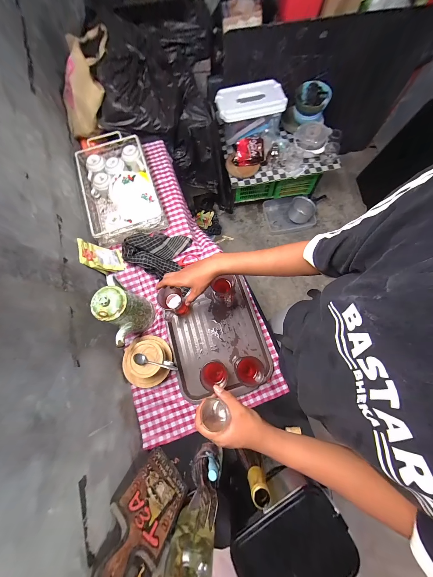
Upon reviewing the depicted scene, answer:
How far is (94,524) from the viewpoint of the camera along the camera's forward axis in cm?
37.5

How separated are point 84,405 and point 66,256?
38.9 cm

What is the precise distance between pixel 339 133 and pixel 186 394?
1723 mm

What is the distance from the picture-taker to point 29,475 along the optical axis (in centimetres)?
30.0

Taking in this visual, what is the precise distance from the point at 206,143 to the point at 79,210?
27.66 inches

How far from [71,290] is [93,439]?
0.356 m

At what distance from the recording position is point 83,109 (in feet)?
2.540

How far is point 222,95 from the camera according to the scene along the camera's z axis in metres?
1.204

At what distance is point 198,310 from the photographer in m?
0.729

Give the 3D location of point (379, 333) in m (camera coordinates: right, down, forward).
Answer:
(0.178, 0.049, 0.223)

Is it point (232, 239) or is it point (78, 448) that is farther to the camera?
point (232, 239)

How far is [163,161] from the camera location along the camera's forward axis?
0.878m

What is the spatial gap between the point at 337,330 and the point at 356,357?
0.174 feet

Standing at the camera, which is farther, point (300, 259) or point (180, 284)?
point (180, 284)

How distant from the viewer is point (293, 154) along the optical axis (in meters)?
1.278

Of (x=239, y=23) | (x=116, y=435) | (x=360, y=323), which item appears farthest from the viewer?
(x=239, y=23)

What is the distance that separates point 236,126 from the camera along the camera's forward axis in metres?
1.260

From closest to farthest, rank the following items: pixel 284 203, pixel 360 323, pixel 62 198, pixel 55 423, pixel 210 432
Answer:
pixel 360 323 → pixel 210 432 → pixel 55 423 → pixel 62 198 → pixel 284 203

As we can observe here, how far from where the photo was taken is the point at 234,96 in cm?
122.6

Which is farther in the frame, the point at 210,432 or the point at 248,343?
the point at 248,343

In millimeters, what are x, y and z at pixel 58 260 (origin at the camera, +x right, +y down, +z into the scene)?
(-413, -74, 531)

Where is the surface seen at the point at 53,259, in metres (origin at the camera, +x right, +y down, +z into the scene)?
(-0.411, -0.074, 0.512)

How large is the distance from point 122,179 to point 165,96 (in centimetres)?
49.3
